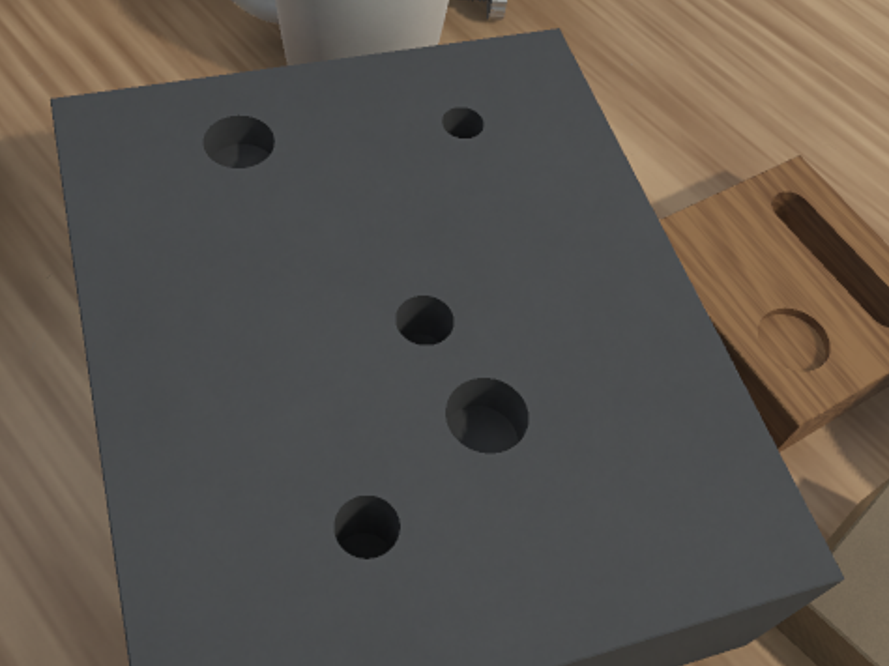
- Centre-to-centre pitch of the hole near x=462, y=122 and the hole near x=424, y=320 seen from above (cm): 7.7 centimeters
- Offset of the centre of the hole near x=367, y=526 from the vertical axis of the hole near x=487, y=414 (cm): 4.5 centimeters
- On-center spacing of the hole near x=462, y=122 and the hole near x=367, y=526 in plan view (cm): 14.0 centimeters
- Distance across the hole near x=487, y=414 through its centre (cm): 2.3 centimeters
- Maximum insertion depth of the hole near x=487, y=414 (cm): 1.7 centimeters
